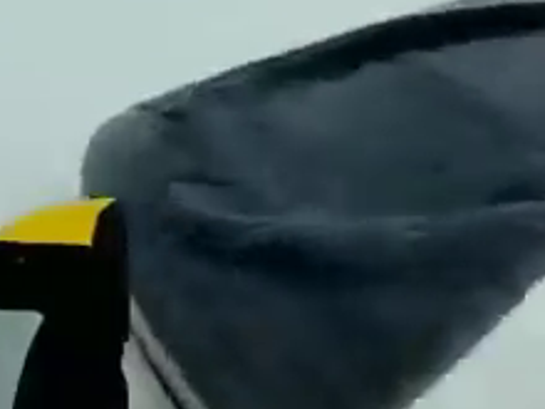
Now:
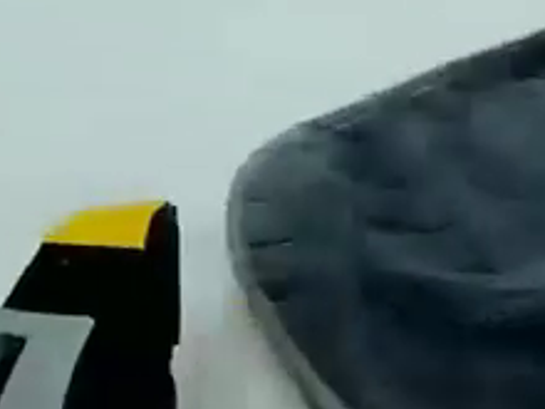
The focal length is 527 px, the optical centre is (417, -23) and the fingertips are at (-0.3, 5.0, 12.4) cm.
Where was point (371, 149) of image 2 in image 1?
[187, 125]
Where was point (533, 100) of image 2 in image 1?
[316, 93]
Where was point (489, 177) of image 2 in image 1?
[275, 148]
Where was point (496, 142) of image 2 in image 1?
[286, 121]
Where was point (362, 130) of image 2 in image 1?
[181, 111]
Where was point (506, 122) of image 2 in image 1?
[294, 108]
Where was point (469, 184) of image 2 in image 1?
[260, 151]
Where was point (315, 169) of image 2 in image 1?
[142, 141]
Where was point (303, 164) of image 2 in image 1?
[133, 137]
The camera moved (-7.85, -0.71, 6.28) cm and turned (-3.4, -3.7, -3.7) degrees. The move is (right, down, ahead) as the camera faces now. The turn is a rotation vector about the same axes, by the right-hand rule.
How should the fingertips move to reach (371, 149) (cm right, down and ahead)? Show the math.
Match in image 1: (187, 125)
Lens distortion: too large to triangulate
Estimated depth: about 17.1 cm
Right of the camera: about -1.6 cm
Down from the camera: about 5.8 cm
Offset = (right, down, depth) - fingertips = (-1.6, 5.8, 17.1) - (-0.3, 5.0, 12.4) = (-1.3, 0.8, 4.7) cm
Between the fingers? no
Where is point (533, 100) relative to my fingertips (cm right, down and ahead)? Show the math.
Match in image 1: (316, 93)
Lens distortion: small
With the camera's turn undone = (316, 93) rotated by (3.4, 3.7, 3.7) degrees = (346, 54)
Parallax in x = 346 - 533 = -187 px
Pixels from centre = 346 - 417 = -71 px
Depth = (focal length * move right - pixels from centre * move ahead) / parallax = (527 * (-7.85) - (-71) * 6.28) / (-187) = (-4136.95 - (-445.88)) / (-187) = -3691.07 / (-187) = 19.7 cm
Right of the camera: about 4.5 cm
Down from the camera: about 4.8 cm
Offset = (right, down, depth) - fingertips = (4.5, 4.8, 19.7) - (-0.3, 5.0, 12.4) = (4.8, -0.2, 7.3) cm
Between the fingers? no
